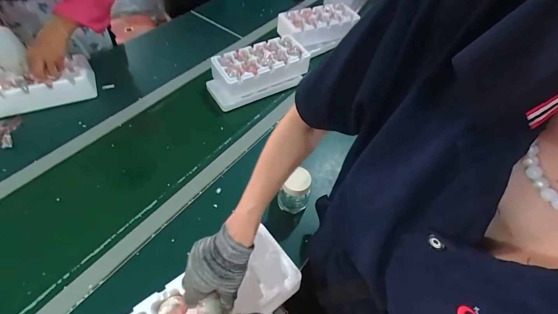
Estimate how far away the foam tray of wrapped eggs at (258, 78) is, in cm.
92.9
